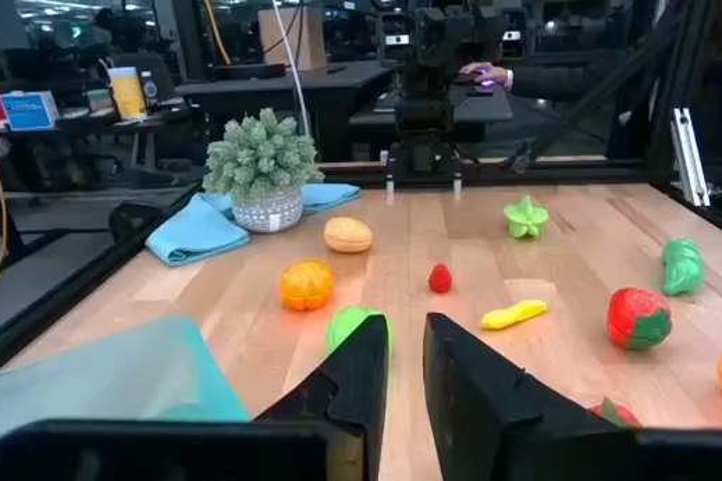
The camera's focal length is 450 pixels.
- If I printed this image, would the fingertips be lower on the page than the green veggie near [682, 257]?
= yes
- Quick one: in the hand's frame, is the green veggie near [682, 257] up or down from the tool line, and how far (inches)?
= down: 3.5
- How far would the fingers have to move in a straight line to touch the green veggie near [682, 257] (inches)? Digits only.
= 16.5
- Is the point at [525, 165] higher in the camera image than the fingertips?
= yes
